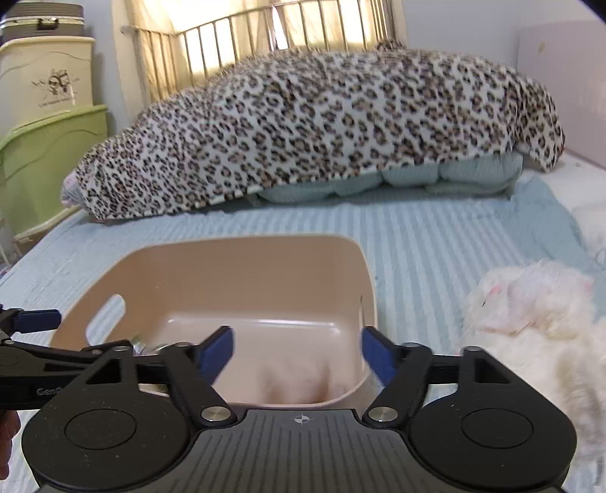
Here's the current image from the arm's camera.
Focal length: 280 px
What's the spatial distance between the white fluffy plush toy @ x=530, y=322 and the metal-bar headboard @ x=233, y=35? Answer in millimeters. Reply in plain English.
distance from the white fluffy plush toy @ x=530, y=322 to the metal-bar headboard @ x=233, y=35 is roughly 2081 millimetres

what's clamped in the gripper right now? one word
Nothing

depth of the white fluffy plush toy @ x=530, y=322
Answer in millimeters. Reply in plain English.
The white fluffy plush toy @ x=530, y=322 sits 164 millimetres from the camera.

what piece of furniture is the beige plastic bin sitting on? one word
Bed

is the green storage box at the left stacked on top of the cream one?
No, the green box is underneath the cream one.

